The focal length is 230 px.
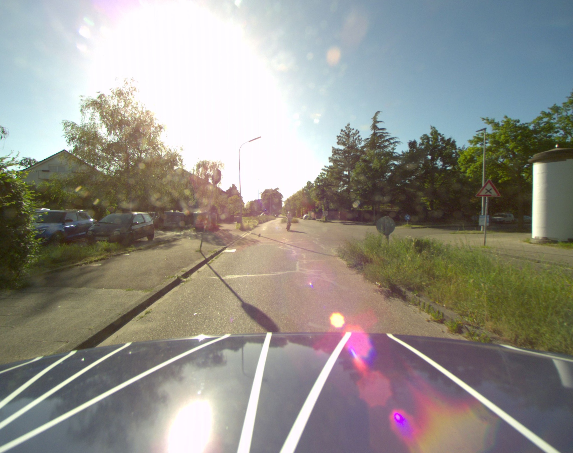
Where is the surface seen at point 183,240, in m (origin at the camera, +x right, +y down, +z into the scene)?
(-5.97, 0.79, 13.09)

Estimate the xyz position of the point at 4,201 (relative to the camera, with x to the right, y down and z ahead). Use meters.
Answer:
(-5.38, -0.46, 4.04)

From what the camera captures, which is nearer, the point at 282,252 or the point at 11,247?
the point at 11,247

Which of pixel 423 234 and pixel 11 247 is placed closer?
pixel 11 247

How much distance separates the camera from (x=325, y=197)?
42.6 m

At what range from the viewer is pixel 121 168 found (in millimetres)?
19775

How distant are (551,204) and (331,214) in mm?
43566

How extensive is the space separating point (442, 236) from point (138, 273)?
2062 centimetres

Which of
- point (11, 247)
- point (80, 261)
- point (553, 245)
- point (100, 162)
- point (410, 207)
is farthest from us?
point (410, 207)

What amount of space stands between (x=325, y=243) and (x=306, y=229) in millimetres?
10768

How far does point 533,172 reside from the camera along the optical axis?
37.9 ft

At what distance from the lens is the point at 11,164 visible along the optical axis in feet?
13.7

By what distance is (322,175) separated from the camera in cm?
4261

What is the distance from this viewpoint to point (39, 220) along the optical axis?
4.39m

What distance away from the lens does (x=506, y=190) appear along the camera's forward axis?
4376 cm

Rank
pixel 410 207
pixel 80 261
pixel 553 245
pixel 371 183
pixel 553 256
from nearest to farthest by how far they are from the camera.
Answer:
pixel 80 261 < pixel 553 256 < pixel 553 245 < pixel 371 183 < pixel 410 207

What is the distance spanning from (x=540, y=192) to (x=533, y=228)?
5.50ft

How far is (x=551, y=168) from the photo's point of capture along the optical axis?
10.9m

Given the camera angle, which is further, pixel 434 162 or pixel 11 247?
pixel 434 162

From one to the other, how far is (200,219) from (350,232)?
43.6 feet

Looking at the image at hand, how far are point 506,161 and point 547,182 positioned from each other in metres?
17.8

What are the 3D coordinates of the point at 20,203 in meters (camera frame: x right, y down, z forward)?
(-5.20, -0.45, 4.17)

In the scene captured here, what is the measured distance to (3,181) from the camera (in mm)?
4177
